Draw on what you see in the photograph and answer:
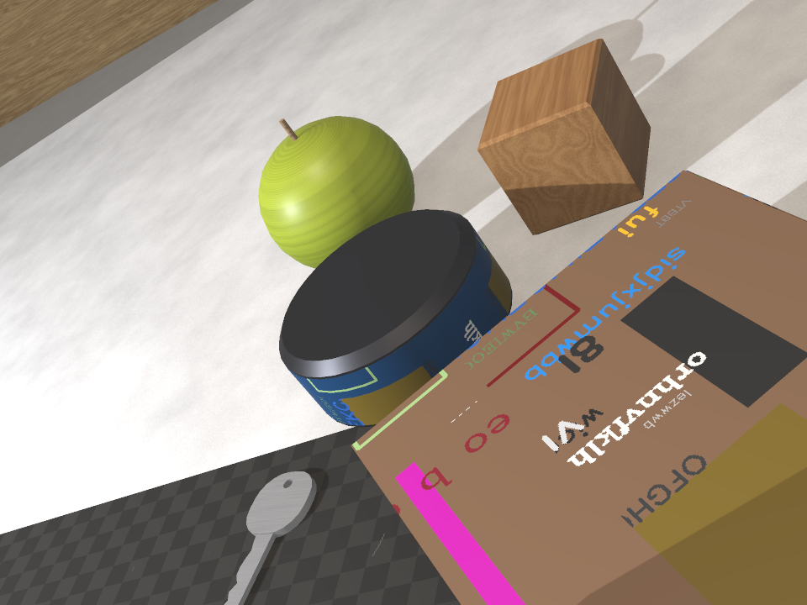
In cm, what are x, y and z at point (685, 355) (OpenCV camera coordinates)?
(7.4, 1.4, 29.3)

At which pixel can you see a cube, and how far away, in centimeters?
(567,139), 40.2 centimeters

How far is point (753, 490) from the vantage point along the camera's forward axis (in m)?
0.250

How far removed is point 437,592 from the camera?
1.063 ft

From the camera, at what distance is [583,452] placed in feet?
0.946

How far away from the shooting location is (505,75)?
0.561 m

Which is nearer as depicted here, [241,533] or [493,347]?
[493,347]

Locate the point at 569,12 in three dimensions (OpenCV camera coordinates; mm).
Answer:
(85, -149, 574)

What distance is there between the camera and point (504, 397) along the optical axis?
1.058 feet

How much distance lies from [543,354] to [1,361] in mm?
435

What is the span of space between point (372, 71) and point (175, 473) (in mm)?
306

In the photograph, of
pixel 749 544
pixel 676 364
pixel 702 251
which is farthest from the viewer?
pixel 702 251

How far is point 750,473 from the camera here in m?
0.254

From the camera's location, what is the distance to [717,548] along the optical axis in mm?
244

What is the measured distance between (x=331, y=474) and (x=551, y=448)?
0.393 feet

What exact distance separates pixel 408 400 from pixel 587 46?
16.3 cm

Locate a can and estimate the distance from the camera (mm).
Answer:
(392,313), 381 mm

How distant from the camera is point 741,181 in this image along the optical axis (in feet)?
1.277

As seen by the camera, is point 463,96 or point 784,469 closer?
point 784,469
